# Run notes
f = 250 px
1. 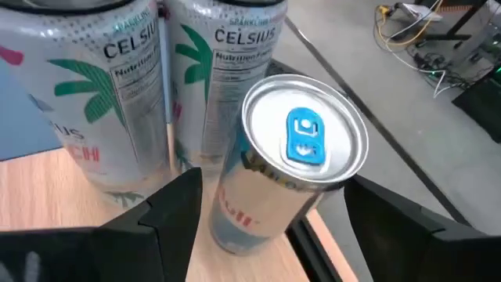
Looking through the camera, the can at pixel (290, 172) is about 87 mm away.
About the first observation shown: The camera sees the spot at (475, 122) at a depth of 1854 mm.
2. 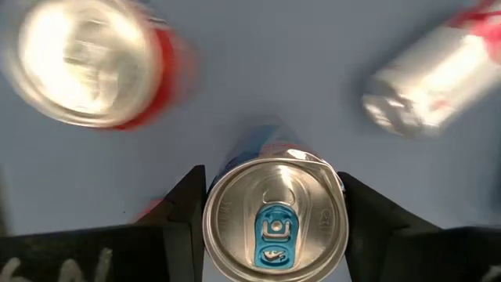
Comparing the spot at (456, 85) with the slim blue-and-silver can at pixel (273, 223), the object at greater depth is the spot at (456, 85).
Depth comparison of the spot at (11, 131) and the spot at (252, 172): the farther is the spot at (11, 131).
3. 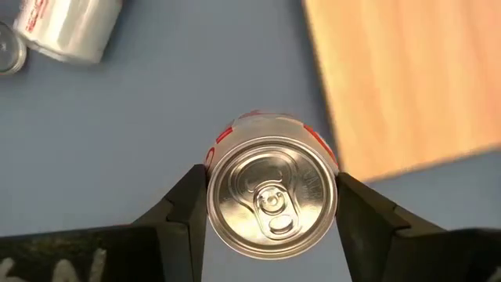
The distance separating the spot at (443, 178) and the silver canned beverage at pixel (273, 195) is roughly 274 mm.
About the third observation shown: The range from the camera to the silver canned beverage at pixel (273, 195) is 100 mm.
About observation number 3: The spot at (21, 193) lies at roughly 289 mm from the camera.
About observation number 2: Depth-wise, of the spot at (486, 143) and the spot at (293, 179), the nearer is the spot at (293, 179).
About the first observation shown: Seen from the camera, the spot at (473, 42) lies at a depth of 2008 mm.
